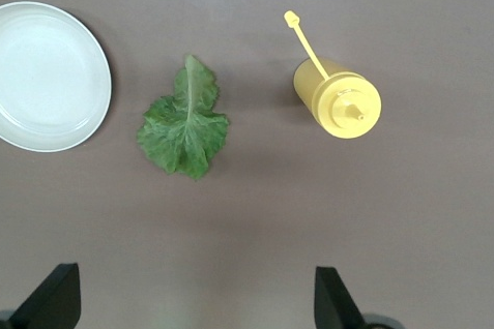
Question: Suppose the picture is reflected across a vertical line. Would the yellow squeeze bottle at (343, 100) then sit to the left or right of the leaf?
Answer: left

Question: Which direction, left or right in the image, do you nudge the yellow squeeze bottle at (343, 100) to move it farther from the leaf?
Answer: right

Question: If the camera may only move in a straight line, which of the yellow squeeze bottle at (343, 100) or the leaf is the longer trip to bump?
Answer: the leaf

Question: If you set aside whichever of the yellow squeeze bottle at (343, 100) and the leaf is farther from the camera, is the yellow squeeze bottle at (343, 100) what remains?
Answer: yes

